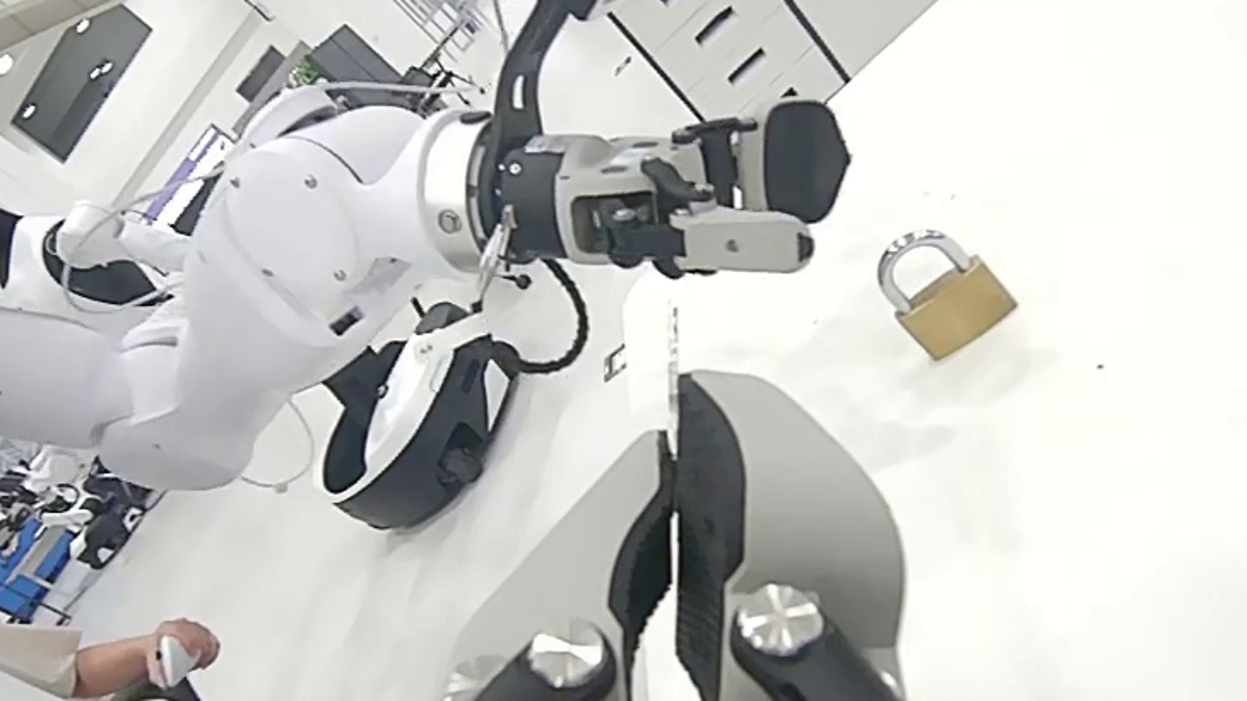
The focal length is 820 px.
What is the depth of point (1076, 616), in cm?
26.3
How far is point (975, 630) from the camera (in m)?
0.29
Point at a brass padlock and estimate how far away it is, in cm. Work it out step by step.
Location: (962, 301)
Edge pixels: (902, 323), (974, 257)
Size in pixels = sqrt((974 - 902)^2 + (323 - 257)^2) = 98 px
Actual size ≈ 4.1 cm
Distance = focal length * actual size / size in pixels = 820 * 4.1 / 98 = 34.3 cm
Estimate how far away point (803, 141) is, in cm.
34.5
